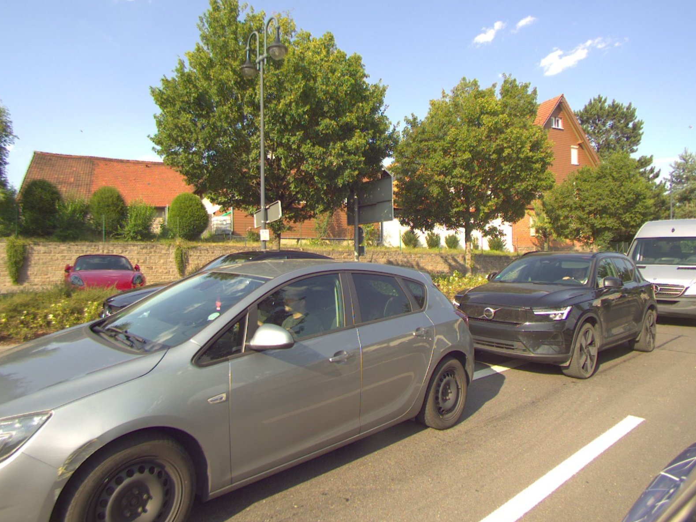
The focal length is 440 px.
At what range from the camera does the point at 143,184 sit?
3828cm

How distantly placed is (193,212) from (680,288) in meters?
19.5

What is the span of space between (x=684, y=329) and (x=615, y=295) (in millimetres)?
5211

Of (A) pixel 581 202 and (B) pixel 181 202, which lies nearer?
(B) pixel 181 202

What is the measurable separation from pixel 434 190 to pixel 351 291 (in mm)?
14379

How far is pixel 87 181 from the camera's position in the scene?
3600cm

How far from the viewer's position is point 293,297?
3.33 m

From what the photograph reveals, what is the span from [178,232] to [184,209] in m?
1.23

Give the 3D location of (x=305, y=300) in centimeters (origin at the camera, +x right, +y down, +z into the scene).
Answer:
(-34, 29, 340)

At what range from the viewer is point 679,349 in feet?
24.8

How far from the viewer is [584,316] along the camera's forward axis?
221 inches

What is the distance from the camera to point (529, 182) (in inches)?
694

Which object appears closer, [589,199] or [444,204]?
[444,204]

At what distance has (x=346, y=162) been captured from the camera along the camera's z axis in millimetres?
12164

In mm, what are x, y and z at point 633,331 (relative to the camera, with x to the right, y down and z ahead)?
(4246, 1016, 6810)

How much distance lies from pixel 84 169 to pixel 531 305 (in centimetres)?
4195

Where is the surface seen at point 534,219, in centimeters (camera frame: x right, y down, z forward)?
(1484, -317, 3592)

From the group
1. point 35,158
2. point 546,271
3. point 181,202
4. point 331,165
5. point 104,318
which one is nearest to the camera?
point 104,318

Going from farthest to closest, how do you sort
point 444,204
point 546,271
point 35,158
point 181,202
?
point 35,158 → point 181,202 → point 444,204 → point 546,271

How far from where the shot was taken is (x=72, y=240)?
64.6ft

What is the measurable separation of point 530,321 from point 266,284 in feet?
13.1

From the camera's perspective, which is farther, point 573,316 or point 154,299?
point 573,316

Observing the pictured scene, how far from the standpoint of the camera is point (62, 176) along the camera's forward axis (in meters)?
35.7
